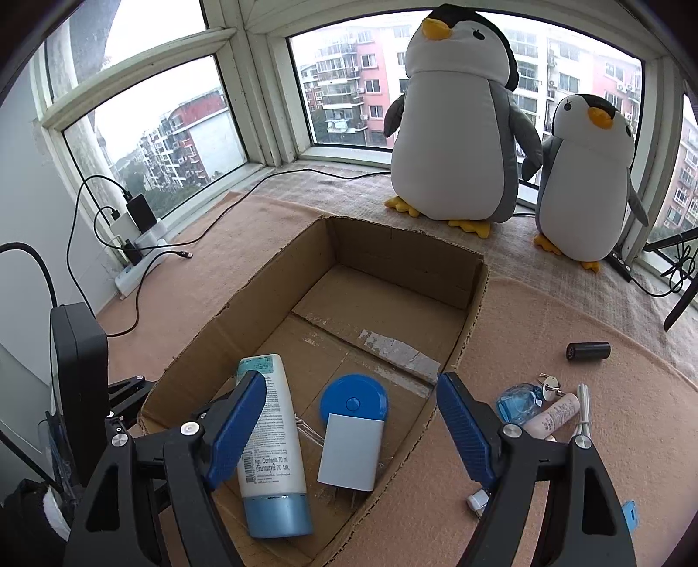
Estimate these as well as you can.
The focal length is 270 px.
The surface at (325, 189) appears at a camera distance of 440 mm.
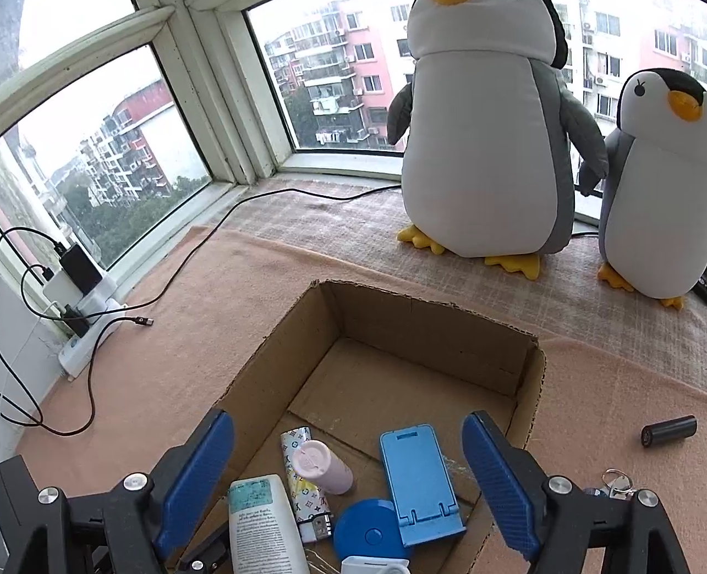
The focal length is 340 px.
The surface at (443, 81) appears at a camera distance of 233 mm.
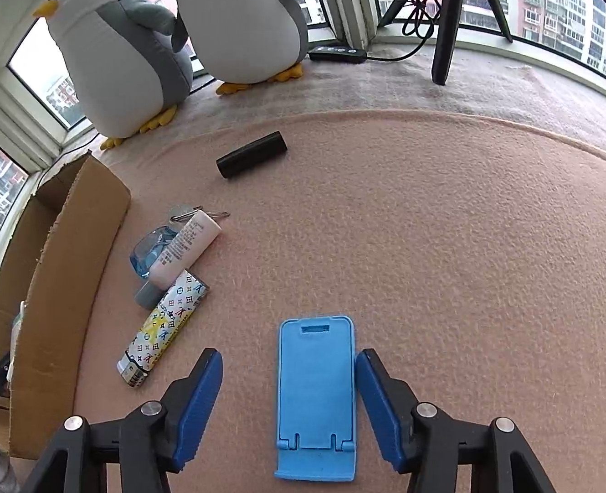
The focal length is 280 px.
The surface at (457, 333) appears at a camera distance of 114 mm.
